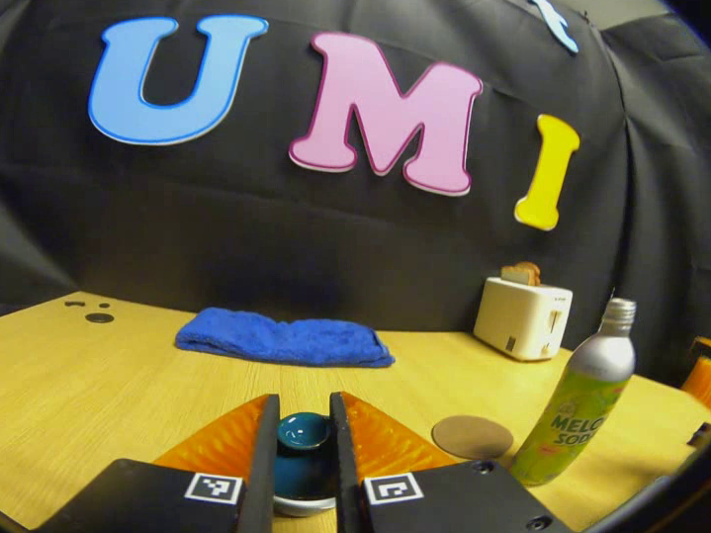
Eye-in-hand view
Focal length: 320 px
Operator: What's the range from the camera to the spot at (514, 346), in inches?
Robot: 23.7 inches
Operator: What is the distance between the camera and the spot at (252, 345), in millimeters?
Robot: 459 millimeters
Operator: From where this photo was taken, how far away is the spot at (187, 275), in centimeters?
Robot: 56.1 centimeters
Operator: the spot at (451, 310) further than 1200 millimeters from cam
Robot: no
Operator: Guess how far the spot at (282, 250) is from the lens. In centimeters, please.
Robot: 58.9 centimeters
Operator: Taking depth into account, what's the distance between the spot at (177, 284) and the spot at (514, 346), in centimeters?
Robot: 70.9 centimeters
